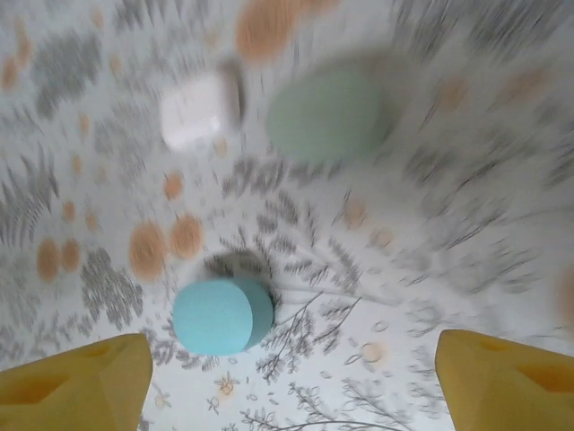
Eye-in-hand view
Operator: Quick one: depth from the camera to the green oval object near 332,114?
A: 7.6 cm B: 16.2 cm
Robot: B
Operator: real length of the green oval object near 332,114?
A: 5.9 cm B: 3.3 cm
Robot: A
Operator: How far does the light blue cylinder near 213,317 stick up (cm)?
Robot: 2.6 cm
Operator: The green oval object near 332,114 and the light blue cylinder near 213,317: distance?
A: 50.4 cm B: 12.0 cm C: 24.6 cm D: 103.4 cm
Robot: B
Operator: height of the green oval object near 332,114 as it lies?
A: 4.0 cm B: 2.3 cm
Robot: B
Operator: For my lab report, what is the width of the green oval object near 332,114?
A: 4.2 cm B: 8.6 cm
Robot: A
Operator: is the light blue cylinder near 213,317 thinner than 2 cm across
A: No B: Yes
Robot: A
